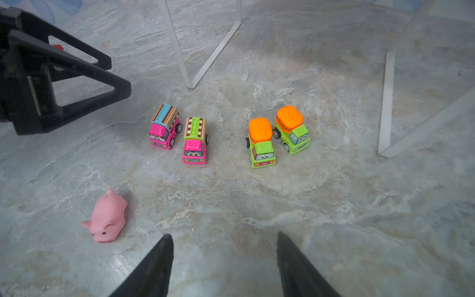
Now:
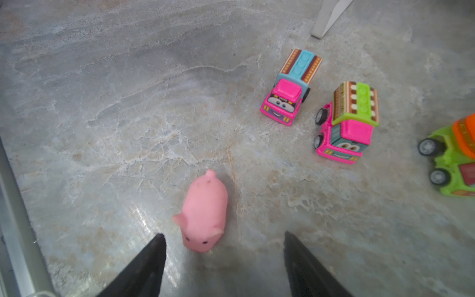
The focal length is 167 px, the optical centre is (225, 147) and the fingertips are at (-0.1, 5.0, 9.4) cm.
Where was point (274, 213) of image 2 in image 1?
[159, 206]
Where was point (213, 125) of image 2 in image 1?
[122, 161]
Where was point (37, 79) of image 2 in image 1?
out of view
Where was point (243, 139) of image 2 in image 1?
[141, 165]
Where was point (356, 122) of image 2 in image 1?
[190, 140]
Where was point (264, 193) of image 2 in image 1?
[154, 196]
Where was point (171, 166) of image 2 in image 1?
[92, 195]
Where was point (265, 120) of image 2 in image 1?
[156, 149]
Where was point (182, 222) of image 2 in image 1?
[87, 224]
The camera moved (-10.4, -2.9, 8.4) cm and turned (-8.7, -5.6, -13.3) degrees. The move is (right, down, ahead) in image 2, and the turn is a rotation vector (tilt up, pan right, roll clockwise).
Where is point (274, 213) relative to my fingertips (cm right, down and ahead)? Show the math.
In image 1: (159, 206)
Lens distortion: small
Corrected for the turn = (159, 206) rotated by (8.7, 5.6, 13.3) degrees = (171, 164)
Disparity in x = 171 - 274 = -103 px
Pixels from centre = 171 - 225 = -54 px
Depth = (focal length * move right - pixels from centre * move ahead) / disparity = (167 * (-10.4) - (-54) * 8.4) / (-103) = (-1736.8 - (-453.6)) / (-103) = -1283.2 / (-103) = 12.5 cm
Right of the camera ≈ 3.7 cm
Down from the camera ≈ 4.6 cm
From the fingertips = (right, down, depth) - fingertips = (3.7, 4.6, 12.5) - (-0.1, 5.0, 9.4) = (3.8, -0.4, 3.1) cm
Between the fingers? no
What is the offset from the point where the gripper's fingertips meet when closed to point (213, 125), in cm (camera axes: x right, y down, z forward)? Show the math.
In image 1: (122, 161)
Lens distortion: small
Corrected for the turn = (122, 161) rotated by (8.7, 5.6, 13.3) degrees = (145, 115)
Disparity in x = 145 - 213 = -68 px
Pixels from centre = 145 - 225 = -80 px
Depth = (focal length * move right - pixels from centre * move ahead) / disparity = (167 * (-10.4) - (-80) * 8.4) / (-68) = (-1736.8 - (-672)) / (-68) = -1064.8 / (-68) = 15.7 cm
Right of the camera ≈ -1.1 cm
Down from the camera ≈ -1.9 cm
From the fingertips = (right, down, depth) - fingertips = (-1.1, -1.9, 15.7) - (-0.1, 5.0, 9.4) = (-1.0, -6.9, 6.3) cm
Between the fingers? no
